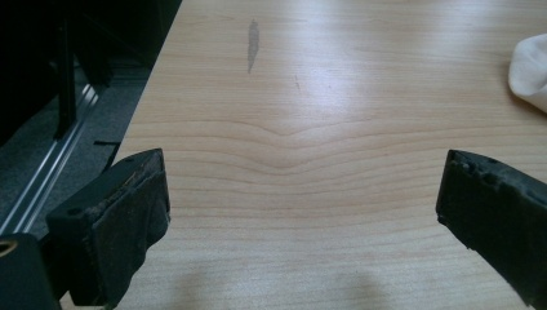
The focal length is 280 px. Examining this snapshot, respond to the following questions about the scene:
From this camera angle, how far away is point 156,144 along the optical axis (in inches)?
6.18

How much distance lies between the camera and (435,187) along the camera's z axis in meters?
0.15

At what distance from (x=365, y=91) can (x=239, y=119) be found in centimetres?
9.5

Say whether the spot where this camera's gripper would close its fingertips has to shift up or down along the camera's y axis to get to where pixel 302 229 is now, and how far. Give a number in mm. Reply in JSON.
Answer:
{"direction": "down", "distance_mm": 26}

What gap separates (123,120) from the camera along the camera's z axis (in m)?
1.10

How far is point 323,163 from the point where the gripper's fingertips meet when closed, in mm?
45

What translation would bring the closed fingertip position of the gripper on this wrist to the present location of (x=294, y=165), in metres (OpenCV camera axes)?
(0.002, -0.002, 0.039)

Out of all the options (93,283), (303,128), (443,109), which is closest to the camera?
(93,283)

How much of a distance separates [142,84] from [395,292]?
1.36 m

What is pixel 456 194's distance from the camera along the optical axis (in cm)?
8.2

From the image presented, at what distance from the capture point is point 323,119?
17.8 cm

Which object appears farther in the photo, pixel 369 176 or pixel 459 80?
pixel 459 80

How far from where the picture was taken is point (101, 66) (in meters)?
1.16

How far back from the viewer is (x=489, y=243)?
72mm

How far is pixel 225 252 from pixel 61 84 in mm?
1226

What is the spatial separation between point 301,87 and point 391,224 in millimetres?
112

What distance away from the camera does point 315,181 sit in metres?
0.15

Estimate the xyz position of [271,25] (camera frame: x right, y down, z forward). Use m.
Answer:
(-0.002, -0.122, 0.262)

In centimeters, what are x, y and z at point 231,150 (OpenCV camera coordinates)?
(-2.3, -0.3, 15.7)

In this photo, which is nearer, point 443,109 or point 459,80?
point 443,109

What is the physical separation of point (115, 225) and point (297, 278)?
76 mm

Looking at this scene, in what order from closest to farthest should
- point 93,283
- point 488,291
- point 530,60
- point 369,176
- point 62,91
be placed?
point 93,283, point 488,291, point 369,176, point 530,60, point 62,91

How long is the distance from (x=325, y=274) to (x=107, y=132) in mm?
1148

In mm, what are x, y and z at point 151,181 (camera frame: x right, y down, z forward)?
(-35, 7, 79)

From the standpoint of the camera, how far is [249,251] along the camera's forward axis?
4.73 inches

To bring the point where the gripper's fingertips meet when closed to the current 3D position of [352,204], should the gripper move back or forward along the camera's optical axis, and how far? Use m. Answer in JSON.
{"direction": "forward", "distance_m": 0.024}

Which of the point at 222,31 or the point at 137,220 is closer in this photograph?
the point at 137,220
